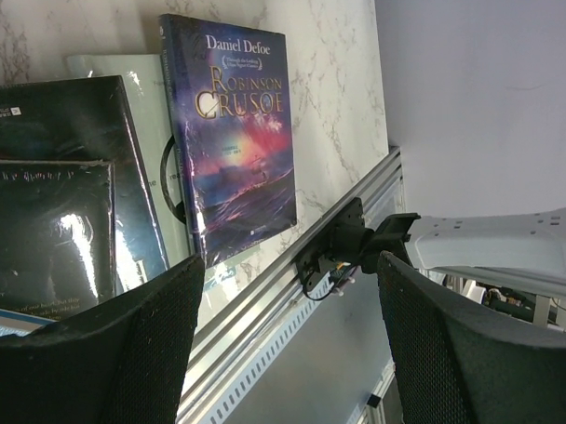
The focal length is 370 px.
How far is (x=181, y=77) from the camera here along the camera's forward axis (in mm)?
296

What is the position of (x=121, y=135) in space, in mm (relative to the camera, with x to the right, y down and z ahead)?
(-115, -55, 262)

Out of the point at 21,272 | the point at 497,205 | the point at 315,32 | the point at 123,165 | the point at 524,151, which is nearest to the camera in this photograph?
the point at 21,272

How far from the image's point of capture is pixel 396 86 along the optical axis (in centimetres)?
73.2

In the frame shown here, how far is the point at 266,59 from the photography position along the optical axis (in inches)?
14.62

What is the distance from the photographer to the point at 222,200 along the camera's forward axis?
1.137ft

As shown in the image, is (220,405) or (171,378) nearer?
(171,378)

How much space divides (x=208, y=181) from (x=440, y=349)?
0.28 meters

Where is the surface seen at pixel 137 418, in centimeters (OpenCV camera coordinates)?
(-3.5, 4.9, 8.7)

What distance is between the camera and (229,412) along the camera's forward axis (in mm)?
472

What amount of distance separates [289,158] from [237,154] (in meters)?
0.08

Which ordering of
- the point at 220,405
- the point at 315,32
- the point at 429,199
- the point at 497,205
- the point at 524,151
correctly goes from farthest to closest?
the point at 429,199, the point at 497,205, the point at 524,151, the point at 315,32, the point at 220,405

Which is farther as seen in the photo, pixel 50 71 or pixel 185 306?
pixel 50 71

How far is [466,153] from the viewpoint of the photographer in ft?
2.36

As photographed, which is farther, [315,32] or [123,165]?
[315,32]

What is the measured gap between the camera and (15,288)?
228 millimetres

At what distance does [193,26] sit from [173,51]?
3.0cm

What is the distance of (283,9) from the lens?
45.7 cm

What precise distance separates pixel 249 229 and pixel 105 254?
154 millimetres

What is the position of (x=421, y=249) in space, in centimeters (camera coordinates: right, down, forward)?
(18.3, 5.0, 47.9)

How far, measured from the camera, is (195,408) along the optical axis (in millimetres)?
424

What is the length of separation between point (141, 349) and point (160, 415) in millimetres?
26

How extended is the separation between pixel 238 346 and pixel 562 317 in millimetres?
877
